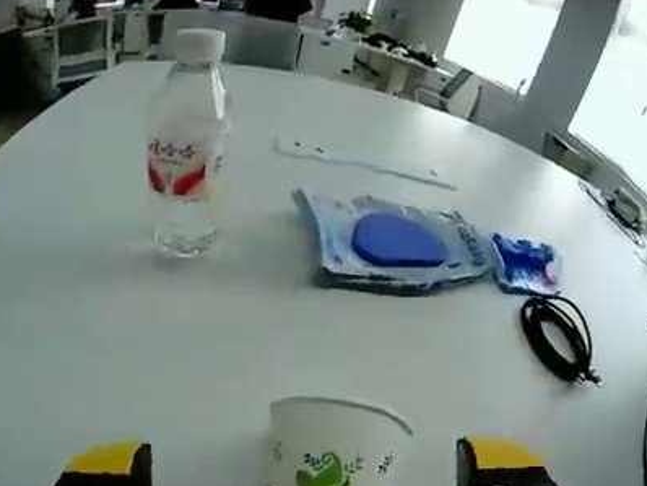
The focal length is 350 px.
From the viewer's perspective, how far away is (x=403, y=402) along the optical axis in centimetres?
21.2

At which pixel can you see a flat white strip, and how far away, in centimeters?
[361,164], 48.7 centimeters

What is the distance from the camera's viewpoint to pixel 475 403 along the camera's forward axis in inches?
8.80

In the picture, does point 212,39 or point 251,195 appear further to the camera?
point 251,195

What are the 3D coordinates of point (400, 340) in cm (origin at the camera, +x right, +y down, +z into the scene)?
(6.1, 7.4, 25.4)

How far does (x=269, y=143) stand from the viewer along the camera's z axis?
46.8 cm

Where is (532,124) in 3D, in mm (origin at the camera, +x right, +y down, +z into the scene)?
(1856, -1125, 2539)

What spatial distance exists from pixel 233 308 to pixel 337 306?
0.265ft

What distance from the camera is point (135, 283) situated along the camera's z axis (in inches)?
9.03

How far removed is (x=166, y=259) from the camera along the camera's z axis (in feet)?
0.841

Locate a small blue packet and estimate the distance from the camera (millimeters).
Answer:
(524, 257), 383 millimeters

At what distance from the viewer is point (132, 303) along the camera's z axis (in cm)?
21.5

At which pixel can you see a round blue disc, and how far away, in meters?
(392, 243), 0.332 meters

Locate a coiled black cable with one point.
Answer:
(558,338)

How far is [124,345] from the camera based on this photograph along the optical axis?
0.189 meters

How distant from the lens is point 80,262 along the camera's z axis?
0.229m

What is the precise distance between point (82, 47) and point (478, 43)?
12.820 ft

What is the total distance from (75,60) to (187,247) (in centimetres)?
253.2

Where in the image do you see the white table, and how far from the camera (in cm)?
[20,330], 16.6 cm

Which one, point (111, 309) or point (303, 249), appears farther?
point (303, 249)

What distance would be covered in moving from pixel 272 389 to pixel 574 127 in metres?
3.010

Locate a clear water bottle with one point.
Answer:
(182,145)

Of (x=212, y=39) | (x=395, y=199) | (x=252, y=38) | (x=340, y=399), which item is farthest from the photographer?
(x=252, y=38)
